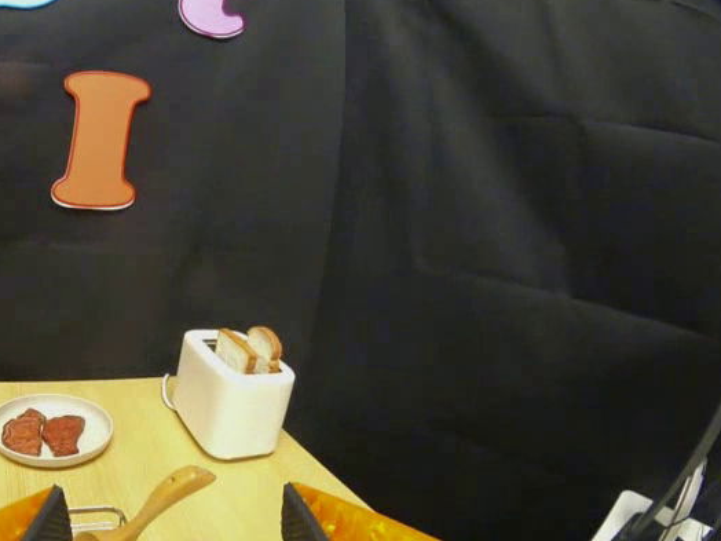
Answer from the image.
Out of the spot at pixel (2, 130) and the spot at pixel (518, 92), closest to the camera is the spot at pixel (2, 130).
The picture puts the spot at pixel (292, 269) at a depth of 100.2 centimetres.
Measured from the camera, the spot at pixel (39, 160) is 59.6 centimetres away.
Measured point to point, the spot at pixel (516, 230) and the spot at pixel (461, 515) are 60.7 centimetres apart.
Looking through the camera, the spot at pixel (142, 518) is about 26.9 centimetres away.
From the lens, the spot at pixel (461, 515) is about 74.9 centimetres away.
